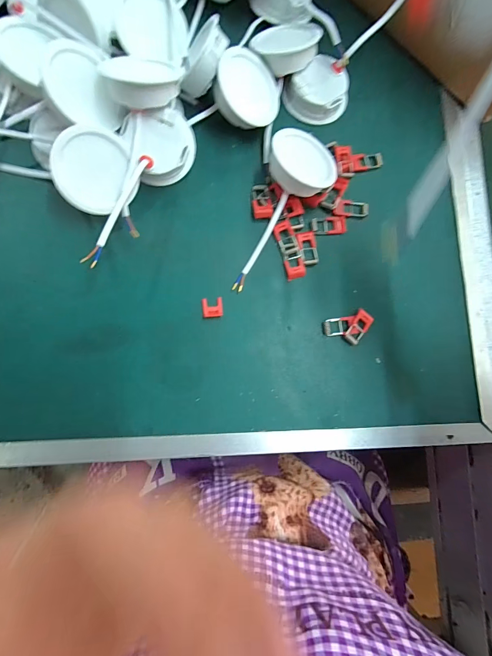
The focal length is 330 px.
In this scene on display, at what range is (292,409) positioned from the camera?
0.33 m

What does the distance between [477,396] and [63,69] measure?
494mm

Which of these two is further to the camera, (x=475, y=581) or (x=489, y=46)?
(x=475, y=581)

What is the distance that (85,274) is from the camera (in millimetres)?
325

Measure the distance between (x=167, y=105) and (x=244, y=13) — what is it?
16.9cm

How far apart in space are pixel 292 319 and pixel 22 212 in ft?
0.93

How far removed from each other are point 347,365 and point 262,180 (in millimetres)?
214

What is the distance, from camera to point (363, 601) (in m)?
0.23

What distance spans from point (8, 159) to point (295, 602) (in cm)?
45.1

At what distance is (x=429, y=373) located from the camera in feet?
1.14

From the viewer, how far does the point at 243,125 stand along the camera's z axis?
1.118 ft

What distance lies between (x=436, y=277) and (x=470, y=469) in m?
0.23

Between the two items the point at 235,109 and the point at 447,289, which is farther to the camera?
the point at 447,289

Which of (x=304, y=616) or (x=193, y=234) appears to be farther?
(x=193, y=234)

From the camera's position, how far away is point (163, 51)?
33.9 cm

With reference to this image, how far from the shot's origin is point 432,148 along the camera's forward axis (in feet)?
1.27

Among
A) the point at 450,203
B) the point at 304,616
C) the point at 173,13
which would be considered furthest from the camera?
the point at 450,203

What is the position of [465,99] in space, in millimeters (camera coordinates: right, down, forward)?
(256, -266, 388)

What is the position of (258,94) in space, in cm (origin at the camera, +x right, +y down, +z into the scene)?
(1.3, -23.9, 34.1)

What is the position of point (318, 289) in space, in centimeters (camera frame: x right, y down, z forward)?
(7.6, -4.0, 34.6)

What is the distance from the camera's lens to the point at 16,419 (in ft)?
0.98

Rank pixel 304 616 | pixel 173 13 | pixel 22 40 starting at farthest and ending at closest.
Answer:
pixel 173 13
pixel 22 40
pixel 304 616

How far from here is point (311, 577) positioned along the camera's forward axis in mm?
246
